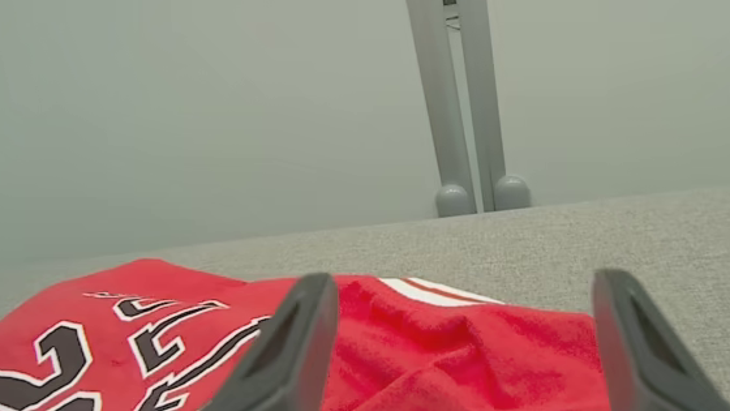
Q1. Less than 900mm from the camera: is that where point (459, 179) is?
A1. Yes.

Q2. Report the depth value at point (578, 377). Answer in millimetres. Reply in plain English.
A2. It's 212mm away.

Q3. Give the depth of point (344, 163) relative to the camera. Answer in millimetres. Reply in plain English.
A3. Around 748mm.

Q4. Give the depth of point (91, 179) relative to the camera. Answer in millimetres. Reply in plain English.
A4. Point (91, 179) sits about 809mm away.

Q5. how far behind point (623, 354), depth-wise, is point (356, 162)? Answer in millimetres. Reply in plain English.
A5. Around 659mm, I think.

